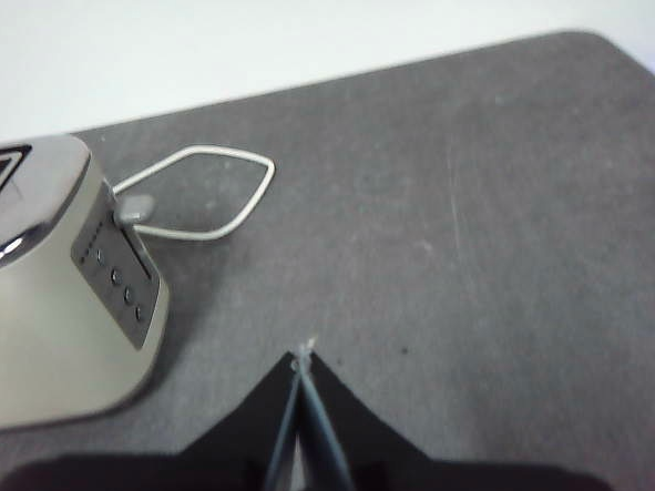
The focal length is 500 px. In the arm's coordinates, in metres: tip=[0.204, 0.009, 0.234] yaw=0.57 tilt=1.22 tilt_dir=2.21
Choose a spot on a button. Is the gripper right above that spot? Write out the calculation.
Button: pixel (116, 277)
Going straight down, the gripper lands: below the picture
Gap right in the picture ~ -0.164 m
Gap up in the picture ~ 0.183 m
Picture right, in the arm's axes = (cos(yaw), sin(yaw)) = (cos(0.57), sin(0.57)) = (0.842, 0.540)
Picture up, in the arm's axes = (-sin(yaw), cos(yaw)) = (-0.540, 0.842)
Move = gap right * picture right + gap up * picture up = -0.164 * (0.842, 0.540) + 0.183 * (-0.540, 0.842) = (-0.237, 0.066) m
Goal = tip + move = (0.204, 0.009) + (-0.237, 0.066) = (-0.033, 0.075) m
Distance to move = sqrt((-0.237)**2 + 0.066**2) = 0.246 m
Lined up (within 0.02 m)? 0.246 >= 0.02, so no
